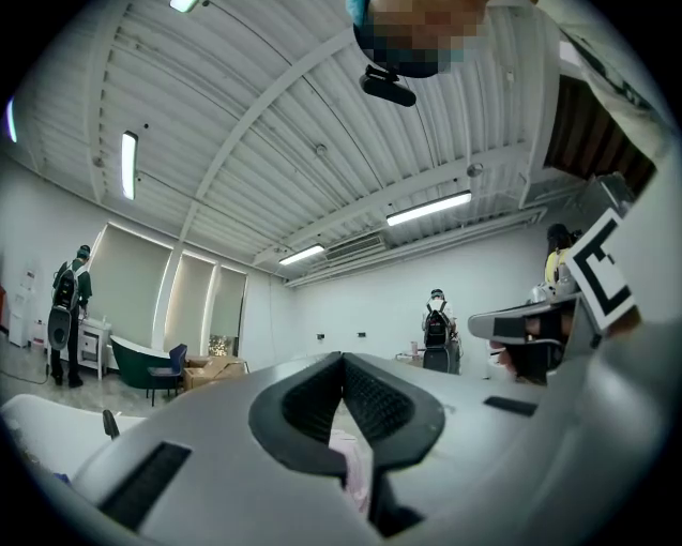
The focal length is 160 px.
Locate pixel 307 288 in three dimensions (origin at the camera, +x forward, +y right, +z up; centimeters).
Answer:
(480.9, -100.3, -47.1)

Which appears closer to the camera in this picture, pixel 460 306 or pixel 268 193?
pixel 268 193

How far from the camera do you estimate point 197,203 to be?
1813mm

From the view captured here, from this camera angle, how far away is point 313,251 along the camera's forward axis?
300.6cm

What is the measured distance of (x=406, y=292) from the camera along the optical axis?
3116 millimetres

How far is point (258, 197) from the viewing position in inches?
82.85

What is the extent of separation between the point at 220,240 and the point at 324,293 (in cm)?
289.0

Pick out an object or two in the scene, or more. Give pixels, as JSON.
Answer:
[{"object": "pink cloth", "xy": [353, 472]}]

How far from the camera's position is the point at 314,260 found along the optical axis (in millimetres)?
4039

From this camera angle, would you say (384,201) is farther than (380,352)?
No

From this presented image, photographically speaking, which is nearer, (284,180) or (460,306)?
(284,180)

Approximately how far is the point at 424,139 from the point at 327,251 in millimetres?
2617

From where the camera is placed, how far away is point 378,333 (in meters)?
3.20

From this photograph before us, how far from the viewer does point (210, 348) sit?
2831 mm

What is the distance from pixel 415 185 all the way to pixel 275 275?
4.25 m

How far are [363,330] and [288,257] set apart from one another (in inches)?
88.43

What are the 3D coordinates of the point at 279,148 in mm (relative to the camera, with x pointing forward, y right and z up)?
(1459, -670, 1381)

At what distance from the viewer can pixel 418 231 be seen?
9.881 feet
